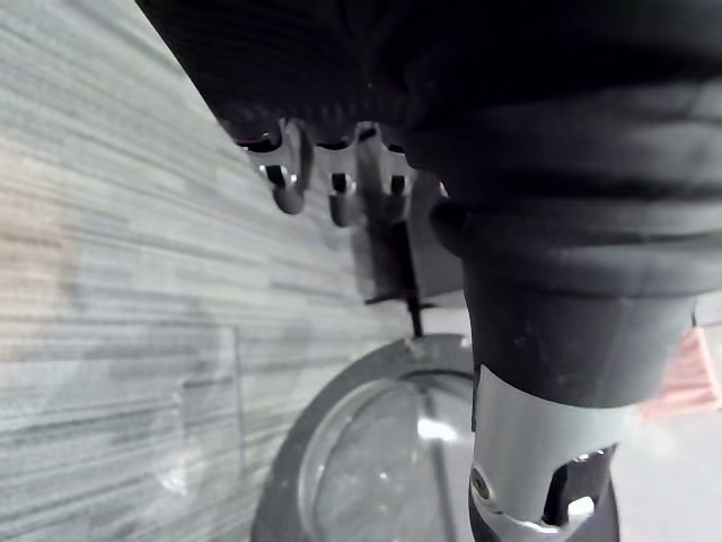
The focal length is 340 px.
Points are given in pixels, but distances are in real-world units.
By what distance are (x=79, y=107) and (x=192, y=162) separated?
0.217 metres

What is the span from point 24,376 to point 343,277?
87.7 cm

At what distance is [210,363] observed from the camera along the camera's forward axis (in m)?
0.710

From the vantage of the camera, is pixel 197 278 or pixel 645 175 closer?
pixel 645 175

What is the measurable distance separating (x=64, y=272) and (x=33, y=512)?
13.09 inches

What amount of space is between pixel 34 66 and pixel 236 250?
46.5cm

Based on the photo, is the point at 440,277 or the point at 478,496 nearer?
the point at 478,496

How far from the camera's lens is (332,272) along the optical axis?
1.192m

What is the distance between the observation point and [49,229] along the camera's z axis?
1.748 ft

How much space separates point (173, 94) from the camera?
80.0cm

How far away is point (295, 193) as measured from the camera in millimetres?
231

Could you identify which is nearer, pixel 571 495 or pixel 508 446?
pixel 508 446

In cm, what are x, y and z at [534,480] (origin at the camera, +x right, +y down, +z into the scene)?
(4.1, 4.9, 8.8)

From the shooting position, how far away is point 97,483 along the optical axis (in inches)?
19.88

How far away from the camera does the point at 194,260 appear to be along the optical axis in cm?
73.7

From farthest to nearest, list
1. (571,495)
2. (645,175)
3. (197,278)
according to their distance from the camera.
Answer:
(197,278) → (571,495) → (645,175)

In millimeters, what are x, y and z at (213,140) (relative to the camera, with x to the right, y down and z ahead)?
(-404, -369, 872)

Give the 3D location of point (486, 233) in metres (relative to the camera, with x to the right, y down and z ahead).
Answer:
(0.021, -0.009, 0.062)

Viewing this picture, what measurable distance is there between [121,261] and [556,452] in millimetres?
728

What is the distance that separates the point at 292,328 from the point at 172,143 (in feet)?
1.712

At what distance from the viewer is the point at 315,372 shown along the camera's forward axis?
0.980 meters

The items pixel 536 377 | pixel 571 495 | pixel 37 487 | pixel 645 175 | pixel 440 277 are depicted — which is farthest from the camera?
pixel 440 277

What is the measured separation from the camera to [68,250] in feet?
1.798
